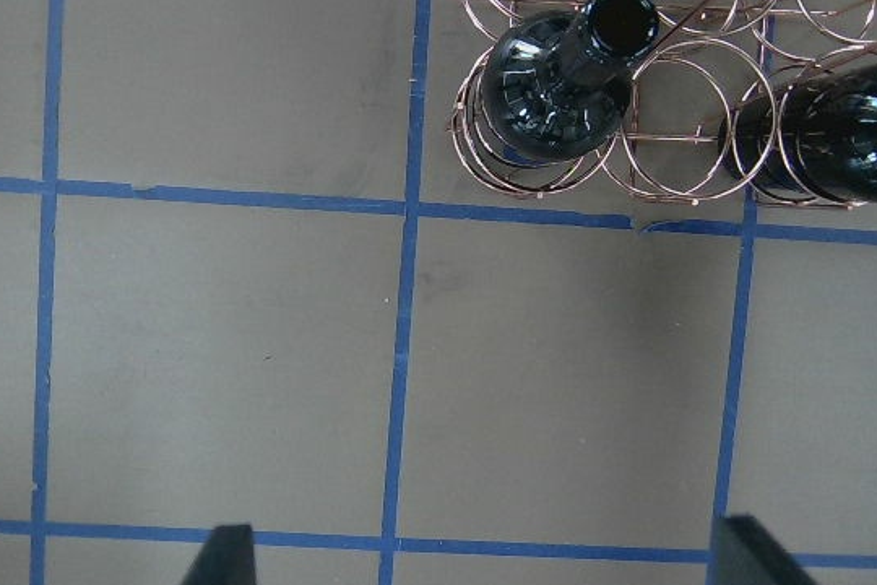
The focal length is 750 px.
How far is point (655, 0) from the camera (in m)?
0.51
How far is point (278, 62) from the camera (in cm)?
50.6
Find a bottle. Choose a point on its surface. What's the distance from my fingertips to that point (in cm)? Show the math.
Where the fingertips would meet: at (479, 535), depth ≈ 16.0 cm
Bottle: at (557, 72), depth ≈ 32.3 cm
Ahead = object depth − fingertip depth = 32.3 − 16.0 = 16.3 cm
Right of the fingertips ≈ 4.5 cm
Down from the fingertips ≈ -13.8 cm
Distance = √(ahead² + right² + down²) = √(16.3² + 4.5² + (-13.8)²) = 21.8 cm
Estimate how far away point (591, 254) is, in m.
0.53
